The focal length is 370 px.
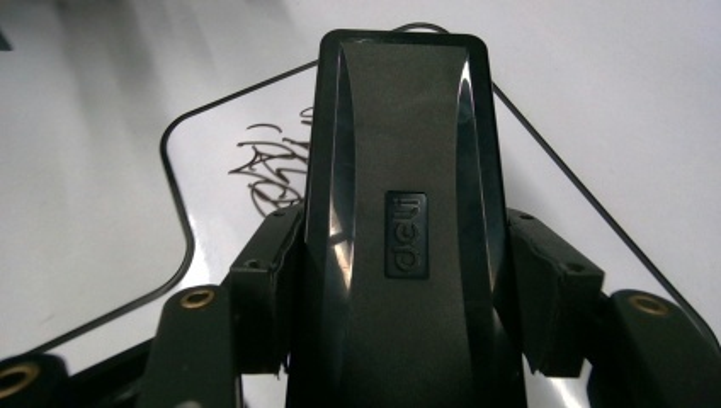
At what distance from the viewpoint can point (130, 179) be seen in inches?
6.98

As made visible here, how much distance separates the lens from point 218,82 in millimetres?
200

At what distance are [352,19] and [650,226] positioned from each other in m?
0.182

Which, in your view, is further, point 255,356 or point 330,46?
point 330,46

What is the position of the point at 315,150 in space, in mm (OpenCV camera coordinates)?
(-10, -12, 83)

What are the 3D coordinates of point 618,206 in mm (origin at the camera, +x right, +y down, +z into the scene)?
(111, 1, 157)

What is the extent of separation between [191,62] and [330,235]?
0.180 metres

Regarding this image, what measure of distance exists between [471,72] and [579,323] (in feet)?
0.193

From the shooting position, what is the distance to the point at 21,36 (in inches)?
8.88

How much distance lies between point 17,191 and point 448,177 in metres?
0.210

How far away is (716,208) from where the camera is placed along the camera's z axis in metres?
0.155

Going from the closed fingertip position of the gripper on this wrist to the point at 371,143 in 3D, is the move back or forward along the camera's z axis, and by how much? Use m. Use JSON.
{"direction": "back", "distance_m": 0.030}

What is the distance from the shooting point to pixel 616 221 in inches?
6.00

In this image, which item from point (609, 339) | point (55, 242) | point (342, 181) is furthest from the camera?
point (55, 242)

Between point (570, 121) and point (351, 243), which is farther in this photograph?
point (570, 121)

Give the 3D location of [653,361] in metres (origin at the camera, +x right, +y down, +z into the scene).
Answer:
(0.040, 0.021, 0.050)

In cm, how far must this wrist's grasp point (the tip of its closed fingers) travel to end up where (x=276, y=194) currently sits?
7.1

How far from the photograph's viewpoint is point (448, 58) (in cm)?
8.9

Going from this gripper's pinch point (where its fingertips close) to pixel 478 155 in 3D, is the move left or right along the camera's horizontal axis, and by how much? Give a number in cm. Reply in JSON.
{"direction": "right", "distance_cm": 1.8}

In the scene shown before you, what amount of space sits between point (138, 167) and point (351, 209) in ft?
0.487

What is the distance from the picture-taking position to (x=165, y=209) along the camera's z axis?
16.9 centimetres

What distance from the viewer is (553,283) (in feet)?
0.212

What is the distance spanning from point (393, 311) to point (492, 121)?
0.048 m

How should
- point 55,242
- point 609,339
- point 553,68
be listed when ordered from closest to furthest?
point 609,339 → point 55,242 → point 553,68

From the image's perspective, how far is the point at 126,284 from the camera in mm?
155

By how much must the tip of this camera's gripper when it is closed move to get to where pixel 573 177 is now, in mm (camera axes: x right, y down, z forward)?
(85, -18, 49)
